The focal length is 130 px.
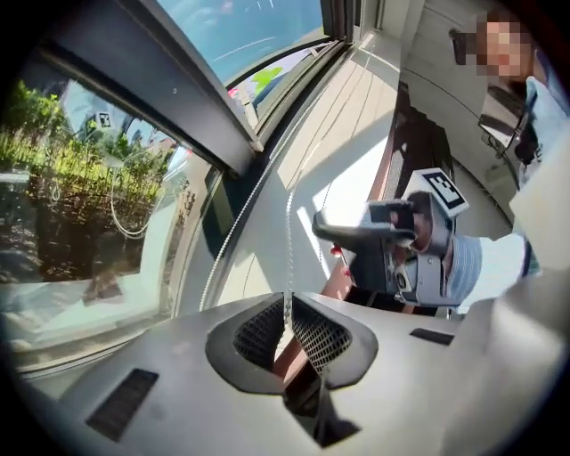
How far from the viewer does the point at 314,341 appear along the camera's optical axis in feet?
0.255

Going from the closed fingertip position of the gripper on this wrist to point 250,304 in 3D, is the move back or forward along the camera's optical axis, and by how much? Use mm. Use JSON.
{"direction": "back", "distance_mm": 28}

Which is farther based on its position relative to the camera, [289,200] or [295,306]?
[289,200]

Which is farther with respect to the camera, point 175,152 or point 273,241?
point 175,152

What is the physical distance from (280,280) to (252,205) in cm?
19.8

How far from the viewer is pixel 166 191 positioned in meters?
0.418

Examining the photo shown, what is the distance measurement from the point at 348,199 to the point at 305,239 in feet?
0.449

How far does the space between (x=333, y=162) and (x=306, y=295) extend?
0.313m

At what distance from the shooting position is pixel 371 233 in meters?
0.119

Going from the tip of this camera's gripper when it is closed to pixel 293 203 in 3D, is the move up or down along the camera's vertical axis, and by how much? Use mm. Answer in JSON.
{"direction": "up", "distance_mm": 112}

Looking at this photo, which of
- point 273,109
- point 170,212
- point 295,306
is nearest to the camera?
point 295,306

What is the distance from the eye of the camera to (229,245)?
0.318 meters

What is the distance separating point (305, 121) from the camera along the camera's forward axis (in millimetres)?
327

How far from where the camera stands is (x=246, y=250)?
1.102 feet

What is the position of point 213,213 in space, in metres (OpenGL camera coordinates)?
(-0.200, 0.039, -0.334)

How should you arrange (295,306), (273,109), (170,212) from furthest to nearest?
(170,212)
(273,109)
(295,306)

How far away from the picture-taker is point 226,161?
246 mm

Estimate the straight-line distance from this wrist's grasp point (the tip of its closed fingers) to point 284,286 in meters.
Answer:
0.215

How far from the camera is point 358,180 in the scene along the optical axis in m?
0.287

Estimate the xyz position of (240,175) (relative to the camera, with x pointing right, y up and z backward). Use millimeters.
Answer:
(-115, 128, -308)

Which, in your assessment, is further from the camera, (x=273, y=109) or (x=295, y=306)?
(x=273, y=109)

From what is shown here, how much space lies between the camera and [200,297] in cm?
33.2

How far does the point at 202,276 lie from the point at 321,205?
0.371 meters

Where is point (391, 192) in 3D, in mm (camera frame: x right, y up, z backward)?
(292, 99, -318)

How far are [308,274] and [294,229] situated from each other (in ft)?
0.362

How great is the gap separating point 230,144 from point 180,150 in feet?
1.445

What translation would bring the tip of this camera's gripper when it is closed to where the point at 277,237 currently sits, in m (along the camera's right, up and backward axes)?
(-0.033, 0.030, -0.210)
